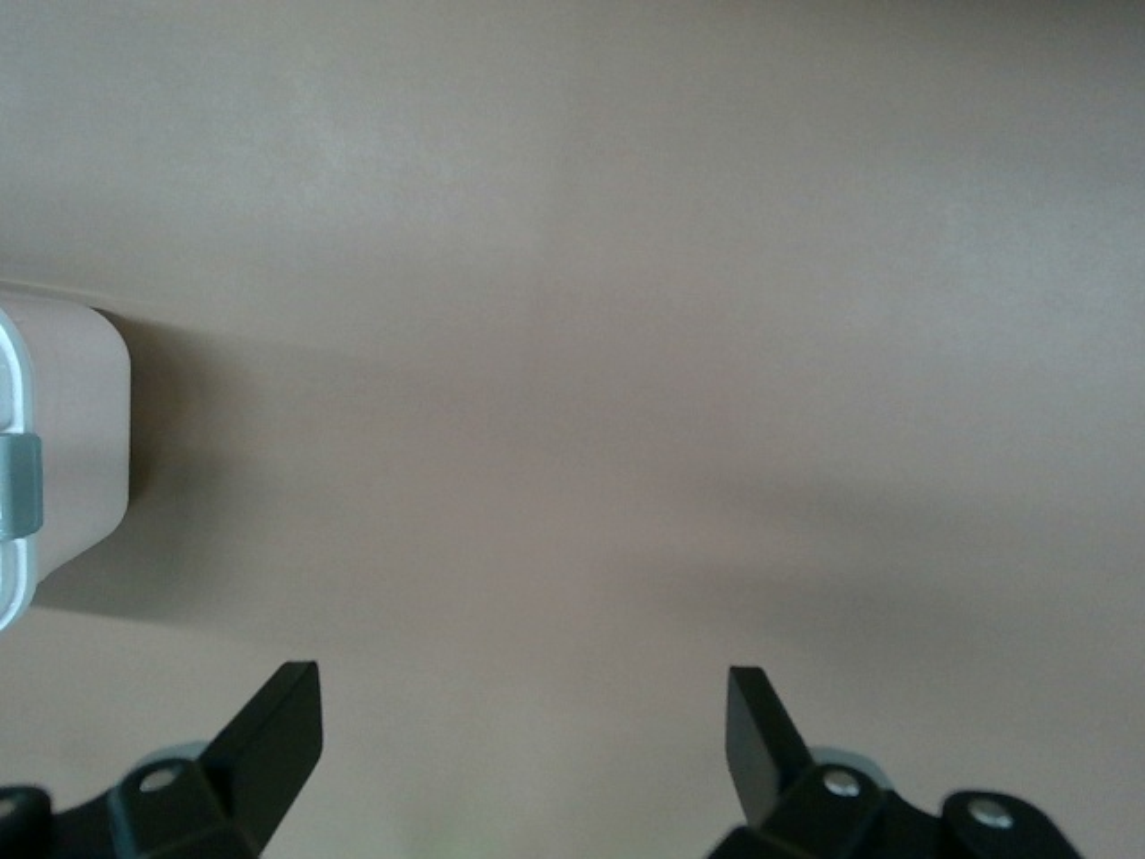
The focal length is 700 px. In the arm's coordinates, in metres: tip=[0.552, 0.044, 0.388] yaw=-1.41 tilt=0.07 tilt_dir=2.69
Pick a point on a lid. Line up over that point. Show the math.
Lid: pixel (22, 460)
Going straight down, the gripper lands at: (577, 424)
Error right in the picture ~ -0.323 m
Error up in the picture ~ 0.005 m, ignoring height (the point only appears below the landing spot because of the viewpoint)
Picture right, in the arm's axes = (cos(yaw), sin(yaw)) = (cos(-1.41), sin(-1.41)) = (0.160, -0.987)
Picture up, in the arm's axes = (-sin(yaw), cos(yaw)) = (0.987, 0.160)
Move = error right * picture right + error up * picture up = -0.323 * (0.160, -0.987) + 0.005 * (0.987, 0.160) = (-0.047, 0.320) m
Goal = tip + move = (0.552, 0.044) + (-0.047, 0.320) = (0.505, 0.364) m
Length of the move = sqrt((-0.047)**2 + 0.320**2) = 0.323 m
Lined up before the move (within 0.02 m)? 0.323 >= 0.02, so no
